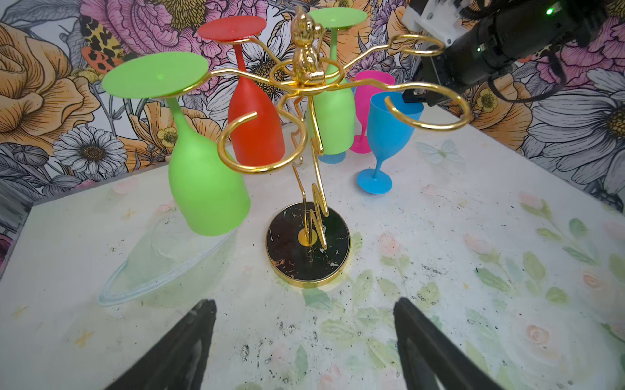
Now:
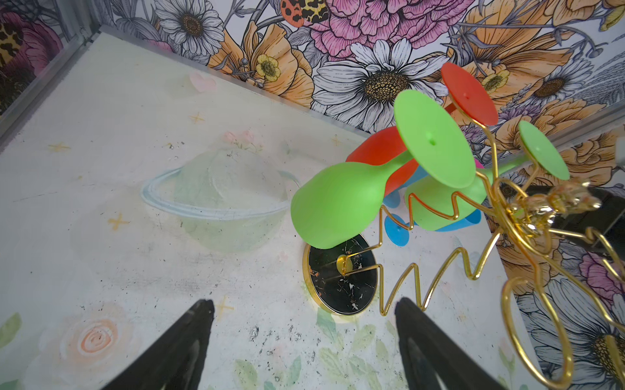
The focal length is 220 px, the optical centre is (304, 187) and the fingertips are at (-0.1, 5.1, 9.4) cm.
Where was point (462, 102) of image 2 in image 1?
[227, 37]
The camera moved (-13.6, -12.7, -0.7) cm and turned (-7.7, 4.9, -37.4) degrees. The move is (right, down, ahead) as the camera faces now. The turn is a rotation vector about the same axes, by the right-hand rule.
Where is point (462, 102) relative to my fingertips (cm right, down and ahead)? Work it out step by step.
Same point in image 1: (227, 37)
Lens distortion: small
Corrected for the turn = (227, 37) rotated by (7.7, -4.9, 37.4) degrees = (330, -38)
Parallax in y = -38 - 102 = -140 px
Pixels from centre = -38 - 187 = -225 px
Depth = (focal length * move down - pixels from centre * move ahead) / parallax = (220 * (-12.7) - (-225) * (-0.7)) / (-140) = (-2794 - 157.5) / (-140) = -2951.5 / (-140) = 21.1 cm
Right of the camera ≈ 15.2 cm
Down from the camera ≈ -7.6 cm
Offset = (right, down, depth) - fingertips = (15.2, -7.6, 21.1) - (-0.1, 5.1, 9.4) = (15.3, -12.7, 11.7) cm
Would closing now pinch that exact spot? no
